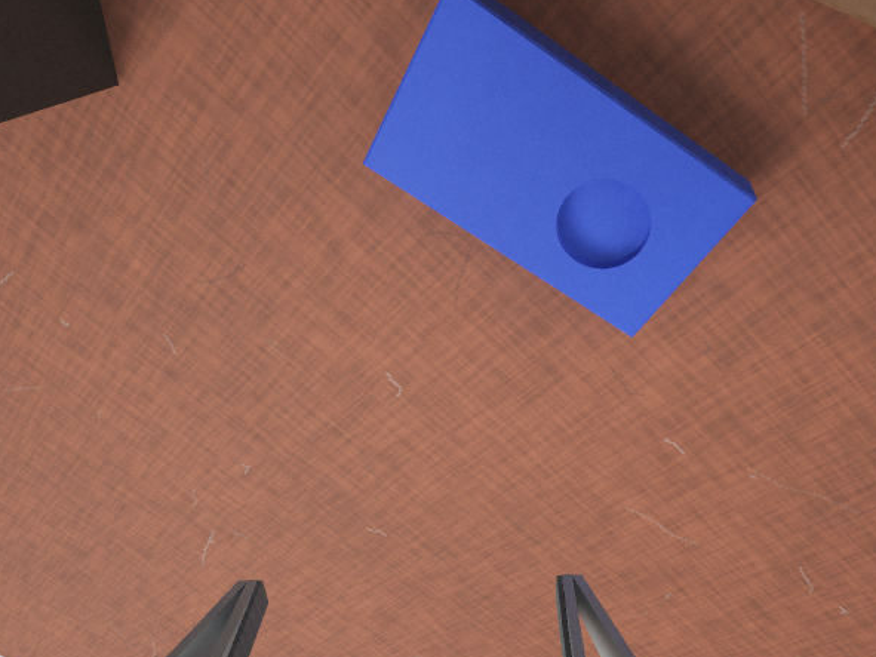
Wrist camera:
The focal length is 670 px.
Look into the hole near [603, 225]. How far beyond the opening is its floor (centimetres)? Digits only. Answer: 0.3
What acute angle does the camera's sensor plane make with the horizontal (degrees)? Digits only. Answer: 33
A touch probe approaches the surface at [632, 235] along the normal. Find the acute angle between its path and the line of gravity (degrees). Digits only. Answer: 0
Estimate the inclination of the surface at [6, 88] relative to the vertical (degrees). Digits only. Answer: 0
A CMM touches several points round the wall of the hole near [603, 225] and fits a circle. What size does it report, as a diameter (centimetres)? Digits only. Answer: 1.8
